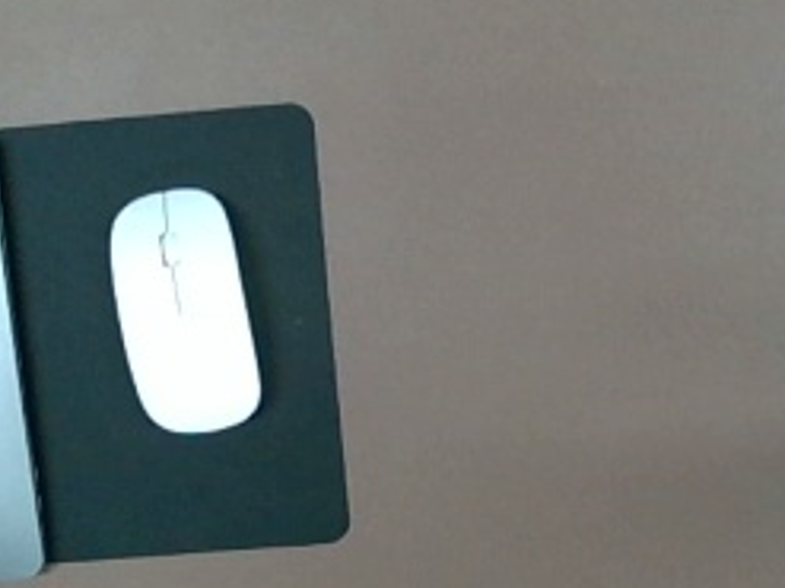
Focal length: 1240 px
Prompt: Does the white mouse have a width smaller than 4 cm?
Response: no

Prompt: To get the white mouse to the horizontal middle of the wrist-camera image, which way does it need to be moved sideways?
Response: right

